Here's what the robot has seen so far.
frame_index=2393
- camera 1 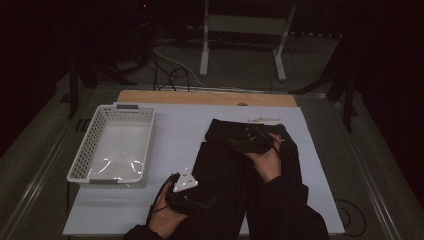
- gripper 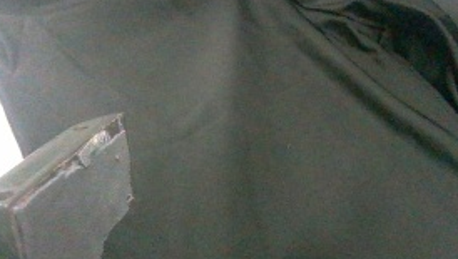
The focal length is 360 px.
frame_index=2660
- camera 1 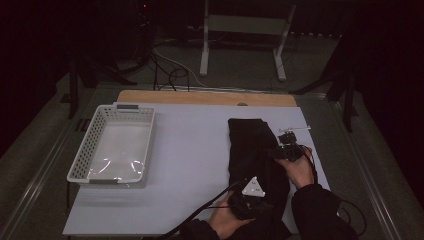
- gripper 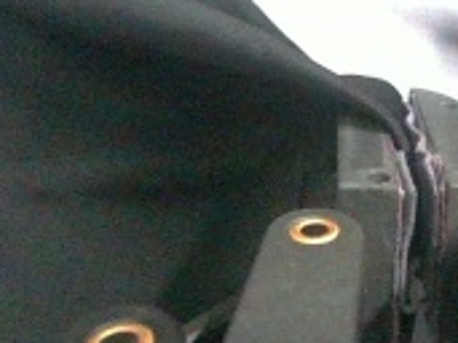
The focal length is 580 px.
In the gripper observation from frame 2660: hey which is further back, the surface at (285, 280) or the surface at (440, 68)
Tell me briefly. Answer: The surface at (440, 68), by depth.
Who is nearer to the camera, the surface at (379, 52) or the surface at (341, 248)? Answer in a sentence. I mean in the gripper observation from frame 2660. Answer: The surface at (341, 248) sits closer.
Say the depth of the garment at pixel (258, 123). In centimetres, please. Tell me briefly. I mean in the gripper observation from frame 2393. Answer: Looks like 18.4 cm.
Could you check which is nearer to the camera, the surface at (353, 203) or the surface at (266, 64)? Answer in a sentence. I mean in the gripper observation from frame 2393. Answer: The surface at (353, 203) is nearer the lens.
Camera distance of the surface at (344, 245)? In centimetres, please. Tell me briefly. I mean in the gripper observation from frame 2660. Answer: Approximately 7.1 cm.
